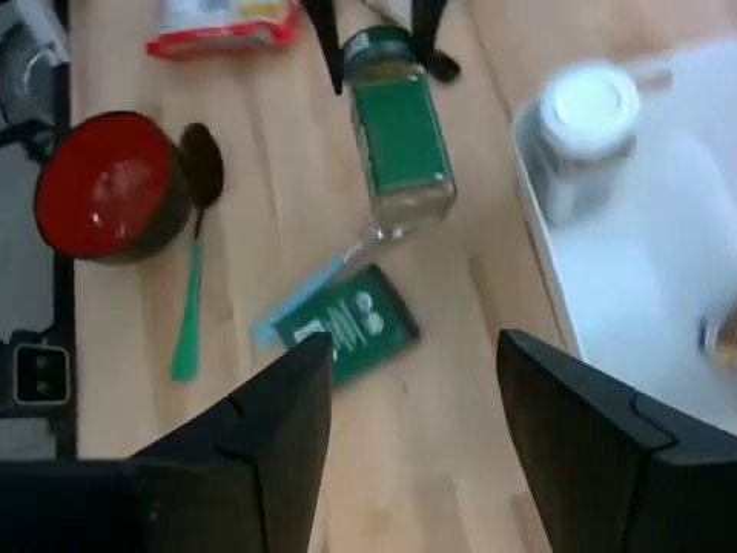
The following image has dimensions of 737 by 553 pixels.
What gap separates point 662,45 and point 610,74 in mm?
162

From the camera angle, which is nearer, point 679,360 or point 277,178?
point 679,360

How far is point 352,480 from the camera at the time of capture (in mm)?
327

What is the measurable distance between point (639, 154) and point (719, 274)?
0.093 m

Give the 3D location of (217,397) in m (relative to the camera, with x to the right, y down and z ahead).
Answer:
(-0.109, 0.087, 0.364)

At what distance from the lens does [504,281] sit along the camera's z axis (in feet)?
1.096

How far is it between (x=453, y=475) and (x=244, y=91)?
34.5cm

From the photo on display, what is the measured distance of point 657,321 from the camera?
0.990 ft

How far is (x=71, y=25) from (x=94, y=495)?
60.7 centimetres

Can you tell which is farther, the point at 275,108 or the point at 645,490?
the point at 275,108

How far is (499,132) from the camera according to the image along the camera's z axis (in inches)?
14.24

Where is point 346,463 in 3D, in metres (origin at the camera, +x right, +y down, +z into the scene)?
(-0.015, 0.123, 0.330)

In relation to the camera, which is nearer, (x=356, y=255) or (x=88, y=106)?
(x=356, y=255)

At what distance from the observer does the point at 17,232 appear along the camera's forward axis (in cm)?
155.9

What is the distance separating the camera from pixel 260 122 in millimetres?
416

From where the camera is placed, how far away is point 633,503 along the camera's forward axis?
6.5 cm

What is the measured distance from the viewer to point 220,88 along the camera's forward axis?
17.13 inches

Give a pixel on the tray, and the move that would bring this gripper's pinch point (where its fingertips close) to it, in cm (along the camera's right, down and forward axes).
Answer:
[657,263], offset (17.1, -2.6, 20.1)

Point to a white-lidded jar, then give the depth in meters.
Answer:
(584, 131), 0.232 meters
